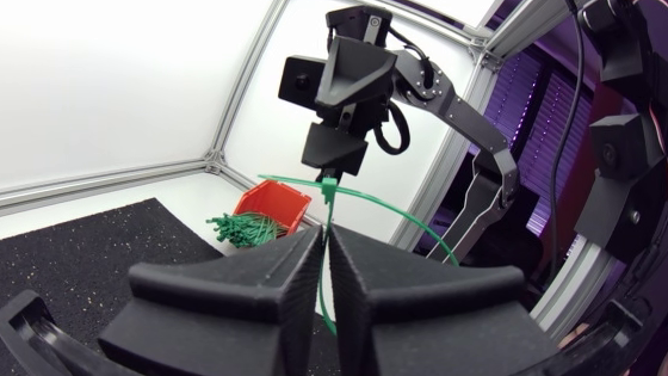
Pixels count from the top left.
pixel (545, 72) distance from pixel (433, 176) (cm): 175
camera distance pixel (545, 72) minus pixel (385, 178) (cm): 76
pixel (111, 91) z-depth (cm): 40
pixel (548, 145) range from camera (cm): 153
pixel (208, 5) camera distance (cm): 50
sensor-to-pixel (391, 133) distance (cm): 66
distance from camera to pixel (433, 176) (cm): 67
